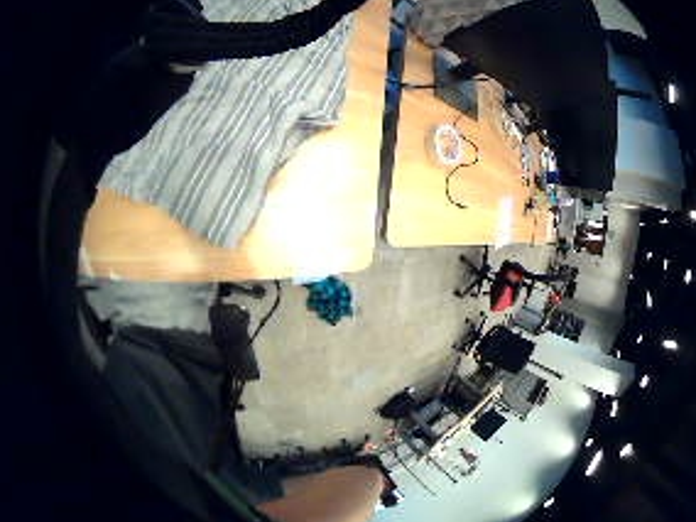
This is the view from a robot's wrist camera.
| point (520, 256) camera distance | 2252 mm |
| deeper of point (290, 371) and point (231, 136) | Point (290, 371) |
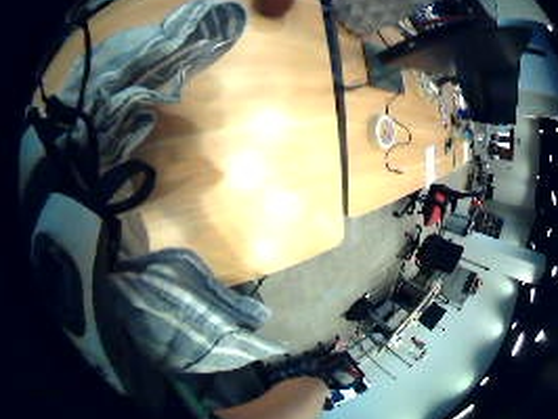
| point (280, 97) camera distance | 257 mm |
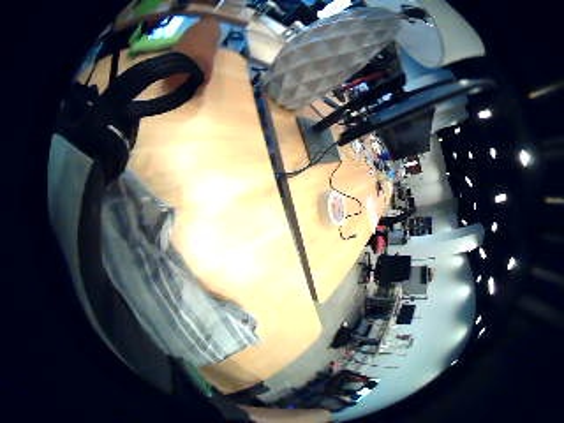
| point (339, 189) camera distance | 512 mm |
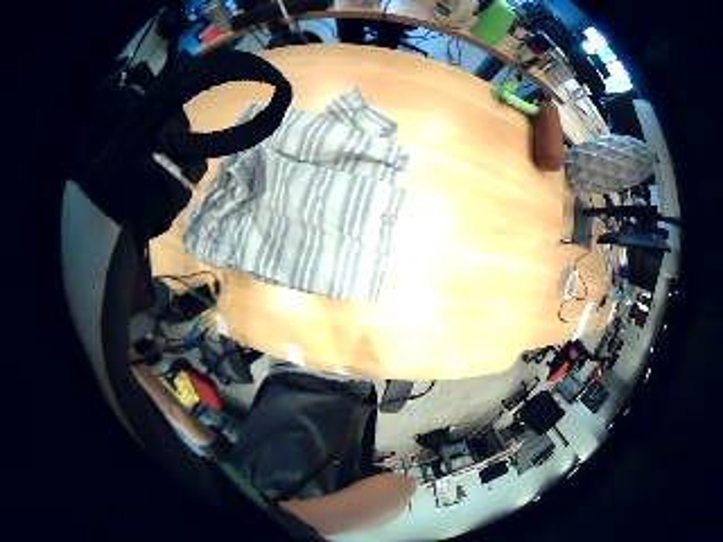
| point (398, 127) camera distance | 392 mm |
